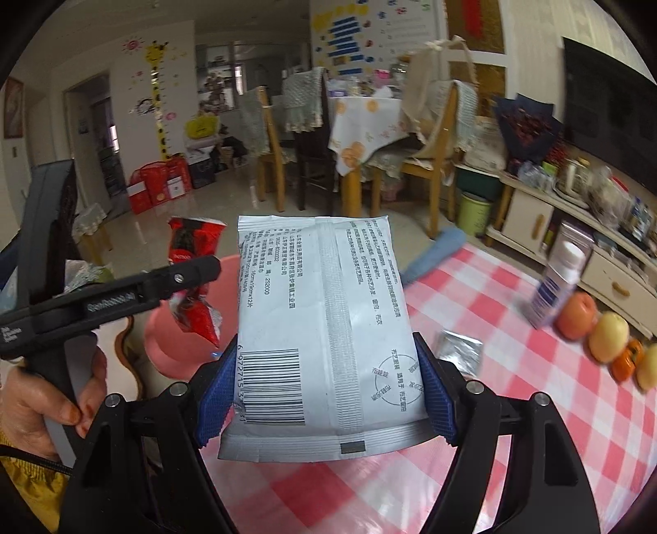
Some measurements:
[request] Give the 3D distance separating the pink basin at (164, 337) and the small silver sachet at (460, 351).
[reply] 0.377 metres
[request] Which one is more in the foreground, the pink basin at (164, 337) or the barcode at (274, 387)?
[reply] The barcode
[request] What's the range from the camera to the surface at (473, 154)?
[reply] 1.228 metres
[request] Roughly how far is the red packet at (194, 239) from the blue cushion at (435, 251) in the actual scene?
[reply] 0.394 metres
